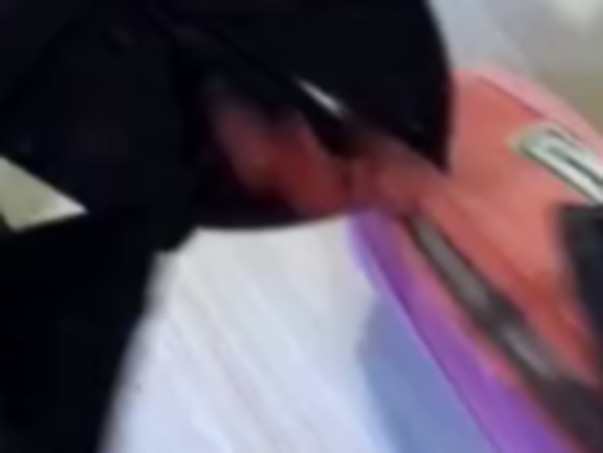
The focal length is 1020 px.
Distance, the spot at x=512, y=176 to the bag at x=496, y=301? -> 4 cm
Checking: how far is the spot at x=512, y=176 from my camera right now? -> 25 cm
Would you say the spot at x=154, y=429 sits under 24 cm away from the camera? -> no
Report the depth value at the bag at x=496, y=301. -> 22 cm
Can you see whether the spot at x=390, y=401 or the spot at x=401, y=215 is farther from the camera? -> the spot at x=390, y=401
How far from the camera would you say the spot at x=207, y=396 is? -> 37 cm
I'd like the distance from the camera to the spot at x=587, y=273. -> 16 cm
